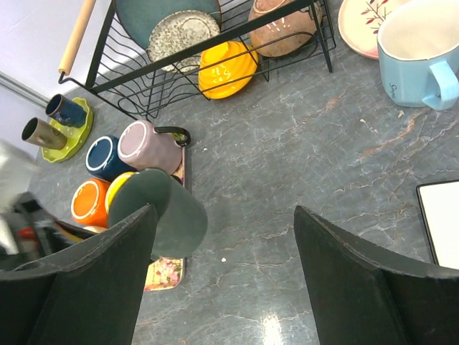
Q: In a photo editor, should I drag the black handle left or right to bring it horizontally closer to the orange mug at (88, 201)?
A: Left.
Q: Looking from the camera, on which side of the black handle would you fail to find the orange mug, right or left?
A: Right.
